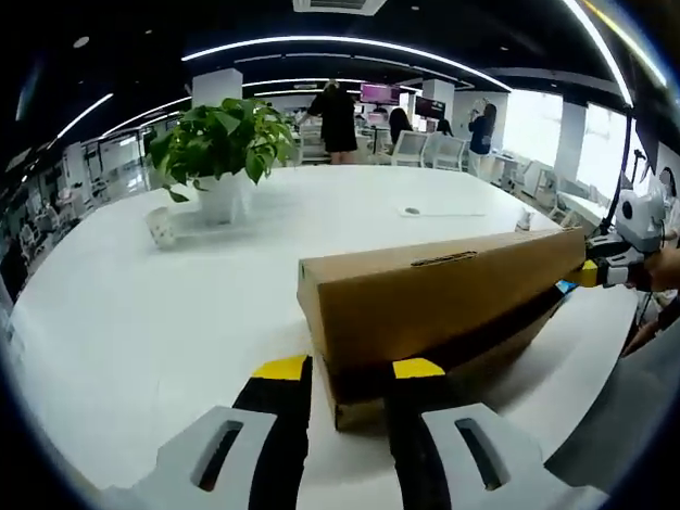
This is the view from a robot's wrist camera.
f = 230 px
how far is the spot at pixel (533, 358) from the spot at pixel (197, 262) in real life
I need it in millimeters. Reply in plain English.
The spot at pixel (197, 262) and the spot at pixel (533, 358) are 578 mm apart.

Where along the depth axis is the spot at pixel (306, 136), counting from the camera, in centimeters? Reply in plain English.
The spot at pixel (306, 136) lies at roughly 281 cm from the camera.

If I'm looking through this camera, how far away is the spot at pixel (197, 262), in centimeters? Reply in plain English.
The spot at pixel (197, 262) appears at a camera distance of 38 cm.

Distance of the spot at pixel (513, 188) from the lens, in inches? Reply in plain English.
The camera sees the spot at pixel (513, 188) at a depth of 139 in.

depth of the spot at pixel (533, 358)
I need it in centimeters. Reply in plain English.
The distance from the camera to the spot at pixel (533, 358) is 20 cm.

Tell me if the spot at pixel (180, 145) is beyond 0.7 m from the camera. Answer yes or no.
no

